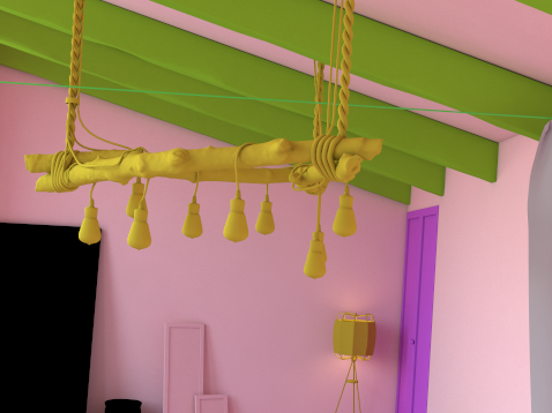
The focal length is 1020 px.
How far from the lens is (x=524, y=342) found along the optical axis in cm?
624

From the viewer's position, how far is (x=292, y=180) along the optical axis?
4615mm

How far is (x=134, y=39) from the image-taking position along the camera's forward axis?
23.5 feet

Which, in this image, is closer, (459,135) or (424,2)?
(424,2)

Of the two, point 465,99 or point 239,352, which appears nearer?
point 465,99

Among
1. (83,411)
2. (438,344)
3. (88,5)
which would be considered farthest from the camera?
(83,411)

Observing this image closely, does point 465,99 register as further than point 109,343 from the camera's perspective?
No

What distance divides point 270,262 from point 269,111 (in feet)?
7.54

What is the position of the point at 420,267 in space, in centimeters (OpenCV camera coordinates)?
(142, 59, 997)

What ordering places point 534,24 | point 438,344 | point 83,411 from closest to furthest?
point 534,24, point 438,344, point 83,411

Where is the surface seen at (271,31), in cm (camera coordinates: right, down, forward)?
(-1, -87, 518)

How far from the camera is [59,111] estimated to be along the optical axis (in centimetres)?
1080

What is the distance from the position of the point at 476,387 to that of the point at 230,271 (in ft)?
13.0

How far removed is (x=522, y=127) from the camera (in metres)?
5.22

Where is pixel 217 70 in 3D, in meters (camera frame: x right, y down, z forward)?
(-0.39, -0.93, 7.18)

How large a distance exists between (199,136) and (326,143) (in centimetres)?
688

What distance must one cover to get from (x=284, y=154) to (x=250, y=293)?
679 centimetres

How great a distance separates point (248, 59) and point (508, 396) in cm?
289

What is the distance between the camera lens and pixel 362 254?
10.9m

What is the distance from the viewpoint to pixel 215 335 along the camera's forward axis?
1077 centimetres

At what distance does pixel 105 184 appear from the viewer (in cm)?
1079

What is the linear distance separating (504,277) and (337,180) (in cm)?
306

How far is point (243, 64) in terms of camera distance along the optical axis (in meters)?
7.18
